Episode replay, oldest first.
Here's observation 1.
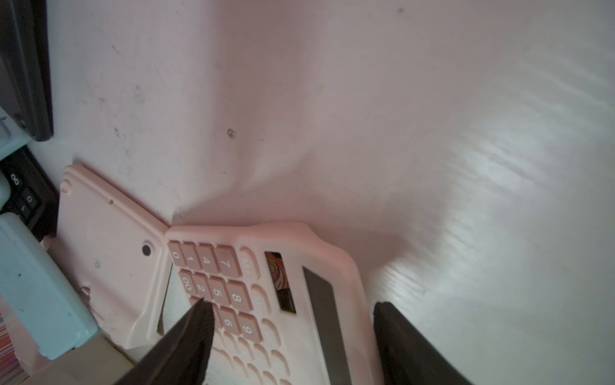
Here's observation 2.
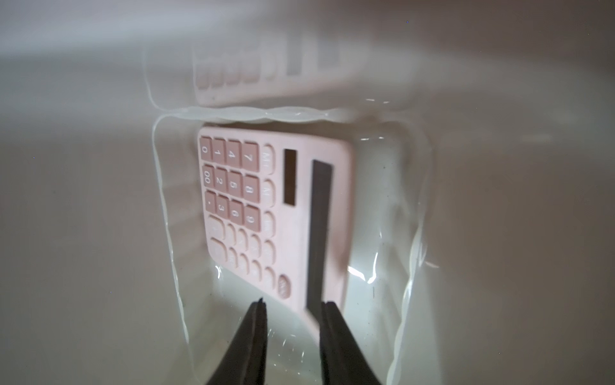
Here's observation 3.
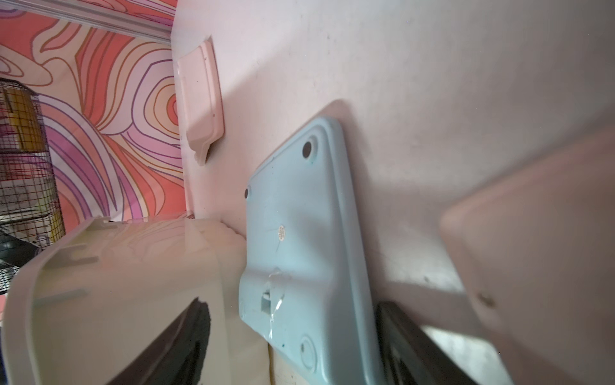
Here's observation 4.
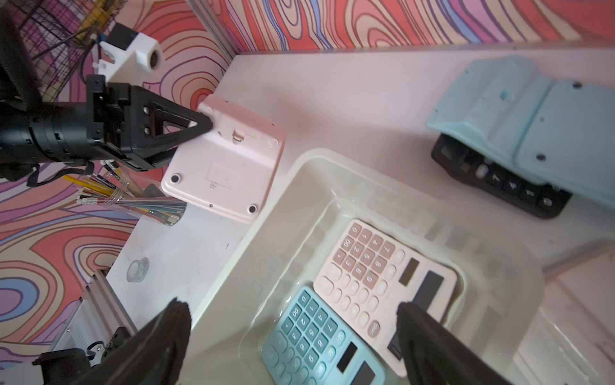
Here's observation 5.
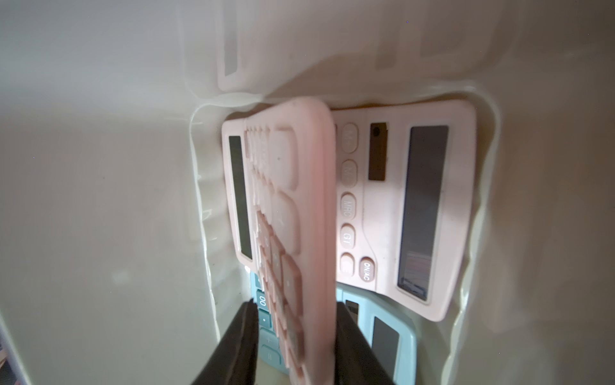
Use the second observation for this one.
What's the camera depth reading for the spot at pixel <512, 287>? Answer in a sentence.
From where the picture was taken, the spot at pixel <512, 287> is about 152 mm away.
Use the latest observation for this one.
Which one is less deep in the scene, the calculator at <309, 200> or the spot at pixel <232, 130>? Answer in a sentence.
Weighing the calculator at <309, 200> against the spot at pixel <232, 130> for camera distance, the nearer is the calculator at <309, 200>.
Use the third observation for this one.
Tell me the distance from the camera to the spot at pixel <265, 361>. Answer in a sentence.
Looking through the camera, the spot at pixel <265, 361> is about 196 mm away.
